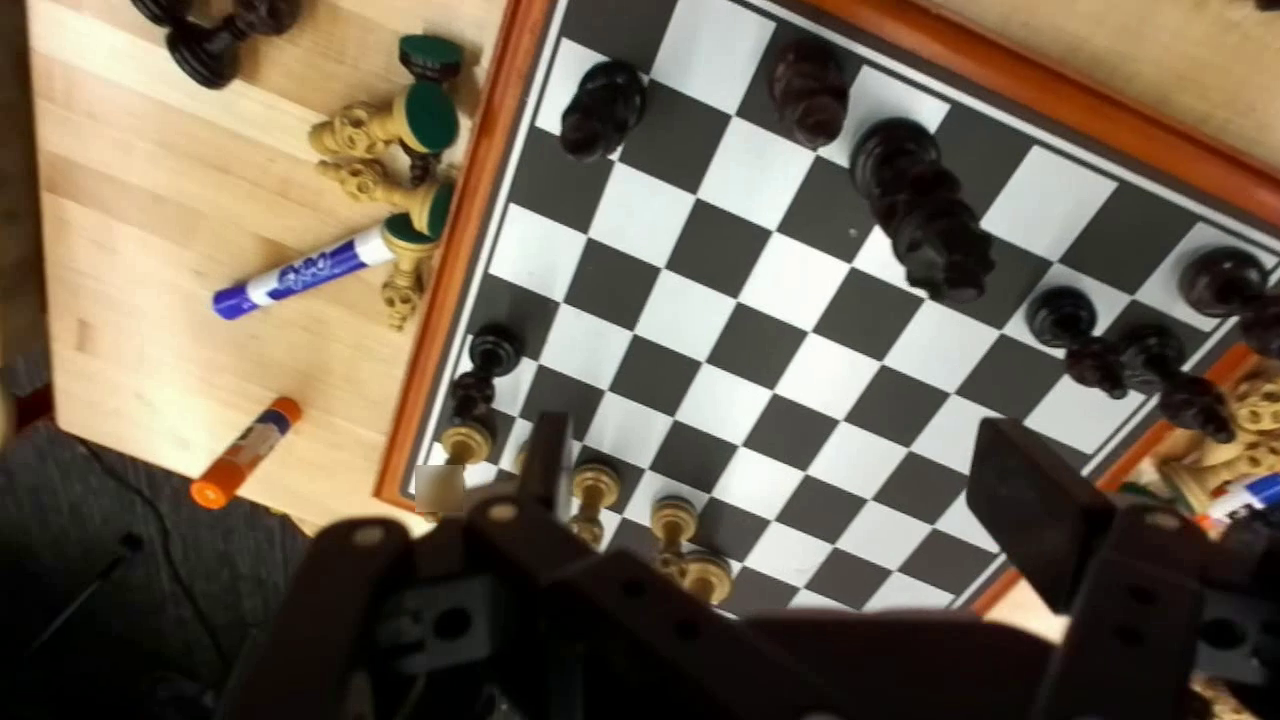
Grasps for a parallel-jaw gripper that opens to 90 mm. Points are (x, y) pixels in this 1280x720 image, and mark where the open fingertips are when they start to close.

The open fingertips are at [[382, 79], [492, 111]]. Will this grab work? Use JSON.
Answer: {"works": true}

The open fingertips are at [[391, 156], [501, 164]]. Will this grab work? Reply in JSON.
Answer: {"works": false, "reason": "slips"}

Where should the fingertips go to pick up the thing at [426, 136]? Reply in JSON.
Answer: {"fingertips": [[389, 83], [484, 95]]}

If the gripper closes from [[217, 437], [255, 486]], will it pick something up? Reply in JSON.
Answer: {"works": true}

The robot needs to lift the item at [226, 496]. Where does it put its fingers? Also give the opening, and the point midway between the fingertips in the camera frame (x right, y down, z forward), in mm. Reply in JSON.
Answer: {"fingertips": [[203, 422], [274, 499]], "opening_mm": 58, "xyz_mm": [-225, 57, 411]}

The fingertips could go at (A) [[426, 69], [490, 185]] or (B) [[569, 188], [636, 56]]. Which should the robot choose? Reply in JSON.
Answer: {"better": "B", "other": "misses"}

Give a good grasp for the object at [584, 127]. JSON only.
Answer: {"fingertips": [[563, 163], [624, 71]]}

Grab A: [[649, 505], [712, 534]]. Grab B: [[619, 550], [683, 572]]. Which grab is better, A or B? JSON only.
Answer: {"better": "A", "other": "misses"}

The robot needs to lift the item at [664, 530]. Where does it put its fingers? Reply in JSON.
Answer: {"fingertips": [[656, 551], [687, 499]]}

